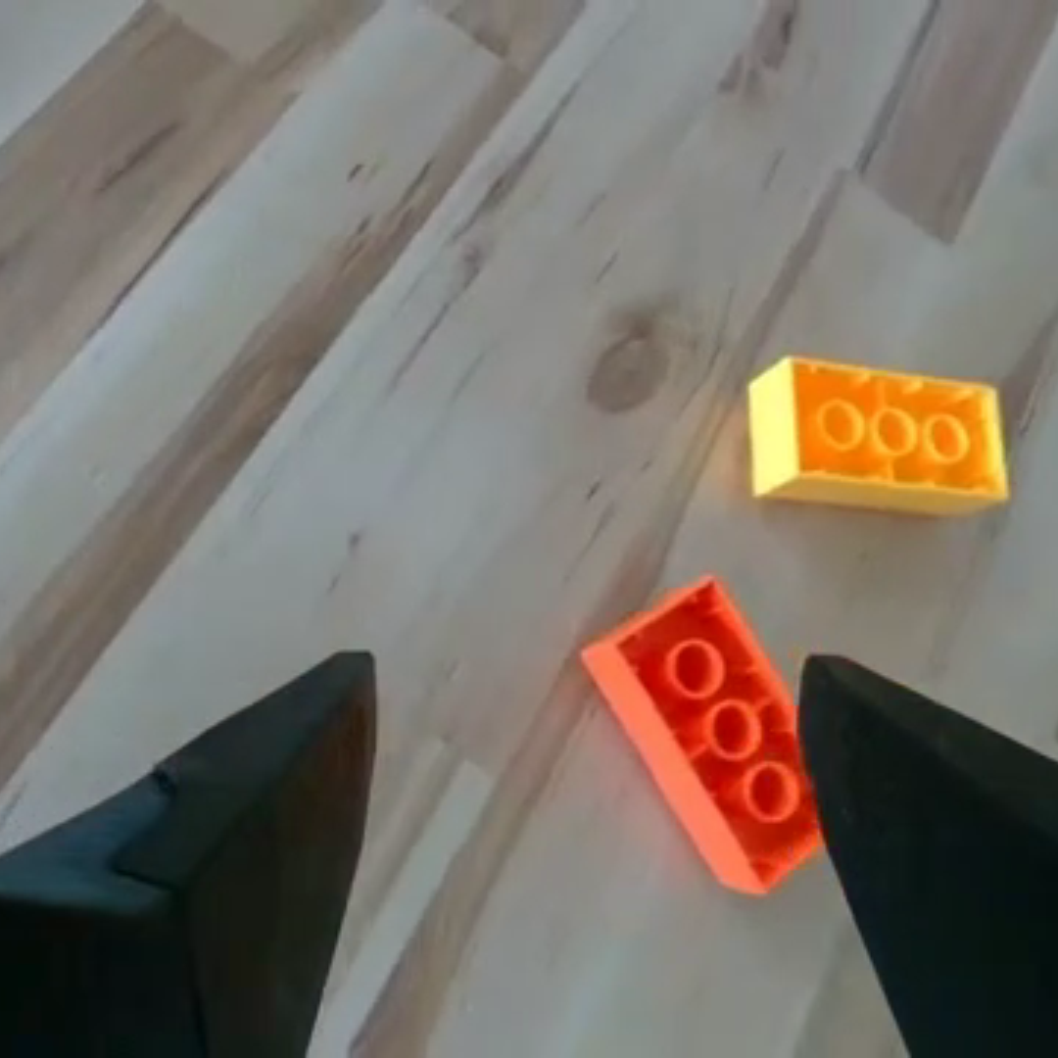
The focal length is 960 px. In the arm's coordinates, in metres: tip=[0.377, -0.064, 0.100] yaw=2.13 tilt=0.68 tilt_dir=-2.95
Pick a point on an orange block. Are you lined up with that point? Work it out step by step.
Orange block: pixel (683, 674)
Where the gripper would land if lowered vertically: (424, 754)
Offset right in the image ~ 0.057 m
Offset up in the image ~ 0.017 m
Image right, in the arm's axes = (cos(yaw), sin(yaw)) = (cos(2.13), sin(2.13)) = (-0.531, 0.848)
Image up, in the arm's axes = (-sin(yaw), cos(yaw)) = (-0.848, -0.531)
Move = offset right * image right + offset up * image up = 0.057 * (-0.531, 0.848) + 0.017 * (-0.848, -0.531) = (-0.045, 0.039) m
Goal = tip + move = (0.377, -0.064) + (-0.045, 0.039) = (0.332, -0.025) m
Distance to move = sqrt((-0.045)**2 + 0.039**2) = 0.060 m
Lined up (within 0.02 m)? 0.060 >= 0.02, so no
